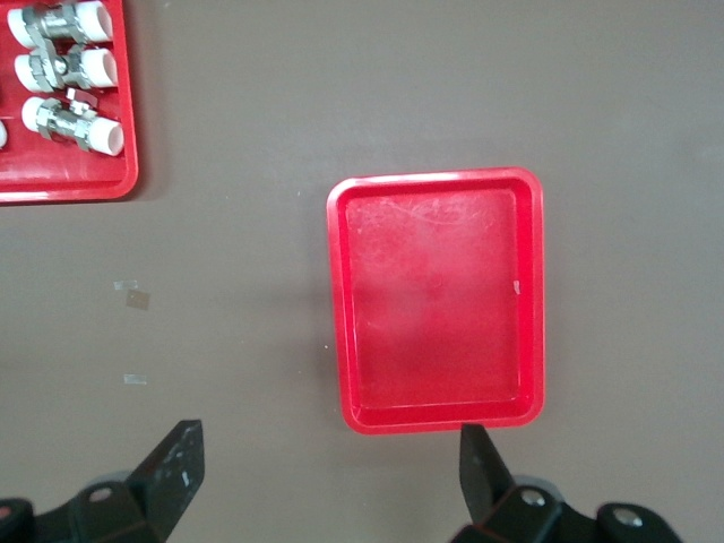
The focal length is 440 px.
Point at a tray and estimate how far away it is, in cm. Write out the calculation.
Position in the image: (436, 307)
Opposite edges: (432, 173), (449, 430)
Apparent size = √((449 − 432)² + (430 − 173)²) = 258 px
Physical size ≈ 33.1 cm
Distance = focal length × physical size / apparent size = 440 × 33.1 / 258 = 56.4 cm
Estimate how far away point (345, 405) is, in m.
0.570
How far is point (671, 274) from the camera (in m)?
0.570
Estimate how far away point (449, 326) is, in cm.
58.1
